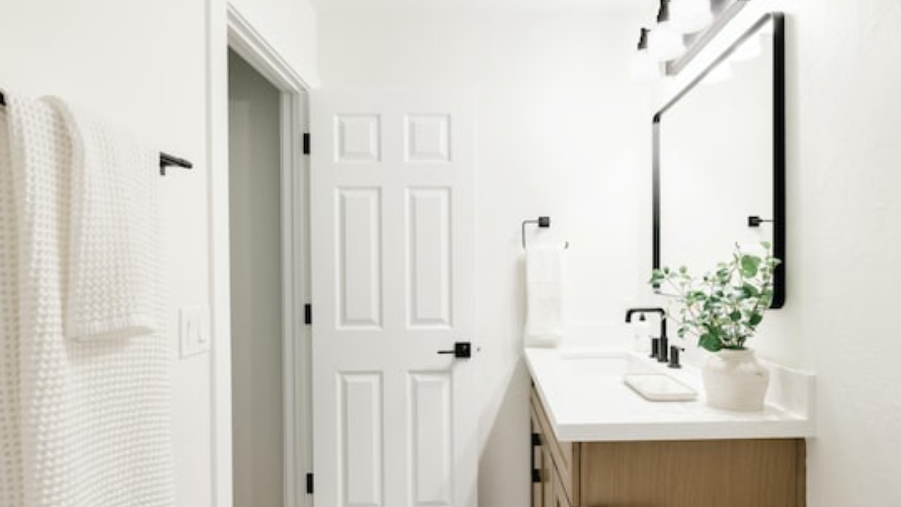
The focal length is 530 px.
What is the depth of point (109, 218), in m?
0.832
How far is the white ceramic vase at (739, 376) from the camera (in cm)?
131.2
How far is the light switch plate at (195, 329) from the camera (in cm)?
130.9
